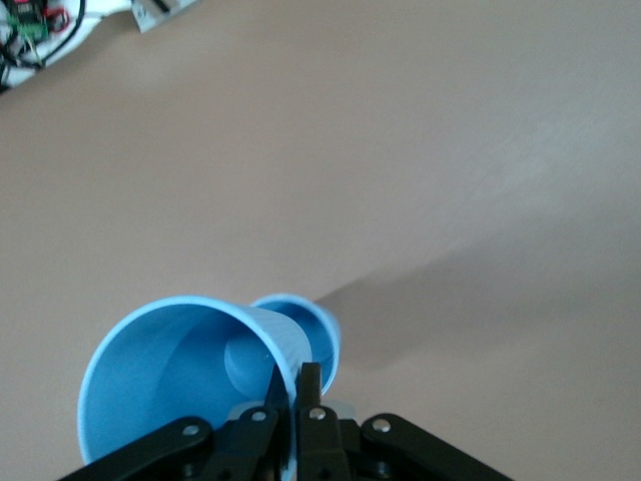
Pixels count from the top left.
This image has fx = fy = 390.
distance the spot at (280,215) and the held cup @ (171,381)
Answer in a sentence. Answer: A straight line from the spot at (280,215) to the held cup @ (171,381) would be 23.8 cm long.
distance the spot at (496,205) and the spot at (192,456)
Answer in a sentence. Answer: A straight line from the spot at (496,205) to the spot at (192,456) would be 33.6 cm long.
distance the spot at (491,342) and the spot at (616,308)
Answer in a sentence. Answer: A straight line from the spot at (491,342) to the spot at (616,308) would be 10.8 cm long.
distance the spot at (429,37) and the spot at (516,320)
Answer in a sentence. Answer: A straight line from the spot at (429,37) to the spot at (516,320) would be 28.8 cm long.
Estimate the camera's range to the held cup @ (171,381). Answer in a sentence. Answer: The picture puts the held cup @ (171,381) at a depth of 18.4 cm.
